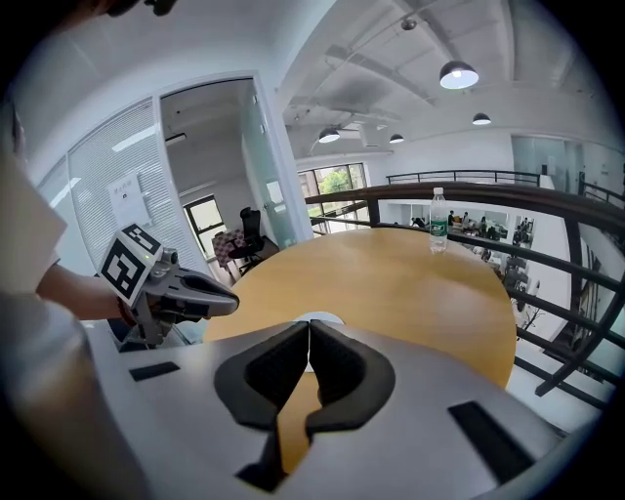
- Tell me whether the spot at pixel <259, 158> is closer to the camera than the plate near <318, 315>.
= no
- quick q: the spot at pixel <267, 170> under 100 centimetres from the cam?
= no
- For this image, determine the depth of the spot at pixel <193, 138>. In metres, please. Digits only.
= 2.621
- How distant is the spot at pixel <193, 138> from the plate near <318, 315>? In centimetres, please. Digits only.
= 478.2
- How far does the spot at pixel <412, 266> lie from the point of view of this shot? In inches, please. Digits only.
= 17.2
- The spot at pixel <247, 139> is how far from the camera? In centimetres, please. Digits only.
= 173.5
